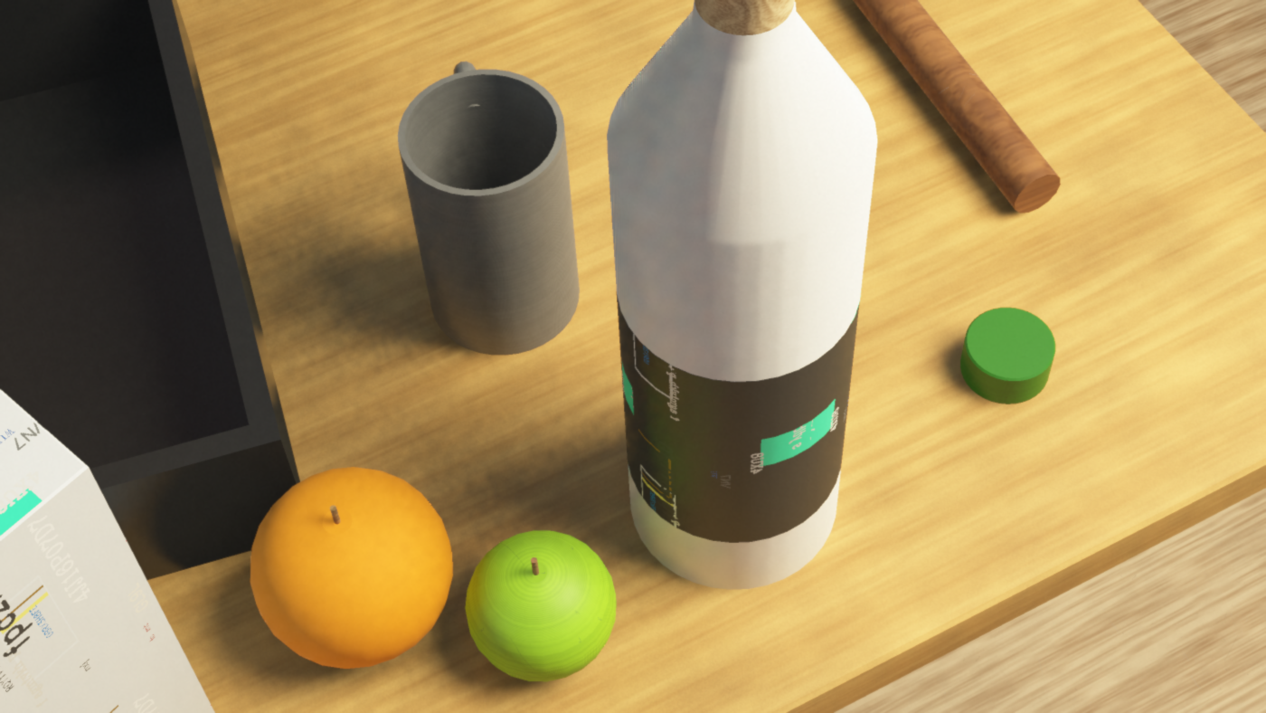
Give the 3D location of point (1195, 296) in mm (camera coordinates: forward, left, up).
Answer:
(866, -255, 27)

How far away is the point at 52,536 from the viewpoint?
1.982 ft

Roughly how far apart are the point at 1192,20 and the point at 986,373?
1.27 m

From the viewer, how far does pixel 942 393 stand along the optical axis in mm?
841

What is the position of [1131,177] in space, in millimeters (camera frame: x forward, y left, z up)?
(906, -236, 85)

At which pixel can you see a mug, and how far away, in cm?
[497,234], 78.8 cm

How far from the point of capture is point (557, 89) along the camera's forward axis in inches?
37.40

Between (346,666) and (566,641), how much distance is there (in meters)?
0.09

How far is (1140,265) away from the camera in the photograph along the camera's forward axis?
0.88 metres

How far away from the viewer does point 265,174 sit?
92.5 centimetres

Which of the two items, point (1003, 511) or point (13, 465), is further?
point (1003, 511)

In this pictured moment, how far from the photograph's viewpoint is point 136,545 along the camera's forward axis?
0.78 m

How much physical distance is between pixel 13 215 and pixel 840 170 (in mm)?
476

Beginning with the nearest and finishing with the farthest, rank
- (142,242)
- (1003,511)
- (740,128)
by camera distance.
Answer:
(740,128) → (1003,511) → (142,242)

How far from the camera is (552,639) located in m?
0.73

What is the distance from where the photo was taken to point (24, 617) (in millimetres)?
617

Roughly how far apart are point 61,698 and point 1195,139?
57.8cm

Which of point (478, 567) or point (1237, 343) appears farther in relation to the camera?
point (1237, 343)
